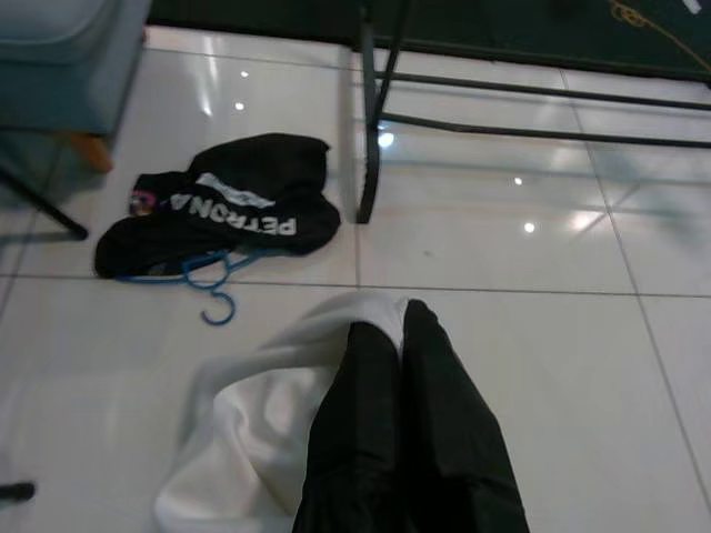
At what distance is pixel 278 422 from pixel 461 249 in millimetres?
766

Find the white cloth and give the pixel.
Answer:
[261,429]

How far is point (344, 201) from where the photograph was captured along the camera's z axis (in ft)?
2.77

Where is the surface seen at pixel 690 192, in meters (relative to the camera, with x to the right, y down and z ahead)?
(0.761, -0.168, 1.017)

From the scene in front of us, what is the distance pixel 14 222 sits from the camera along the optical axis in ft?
2.36

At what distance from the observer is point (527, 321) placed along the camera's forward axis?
0.81 meters

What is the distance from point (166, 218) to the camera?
0.73 meters

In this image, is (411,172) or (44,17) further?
(411,172)

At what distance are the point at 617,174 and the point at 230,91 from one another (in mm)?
863

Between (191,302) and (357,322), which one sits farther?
(191,302)

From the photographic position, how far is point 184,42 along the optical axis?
3.101 feet

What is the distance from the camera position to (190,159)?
82.3cm

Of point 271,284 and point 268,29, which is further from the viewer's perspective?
point 268,29

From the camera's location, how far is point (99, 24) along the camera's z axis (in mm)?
543

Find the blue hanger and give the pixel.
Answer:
(209, 287)

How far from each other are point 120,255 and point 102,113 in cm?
21.3

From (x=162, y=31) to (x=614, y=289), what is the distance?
3.524 feet

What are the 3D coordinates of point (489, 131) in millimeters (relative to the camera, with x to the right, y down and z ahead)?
(250, -258, 854)

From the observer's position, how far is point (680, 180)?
102.8 centimetres
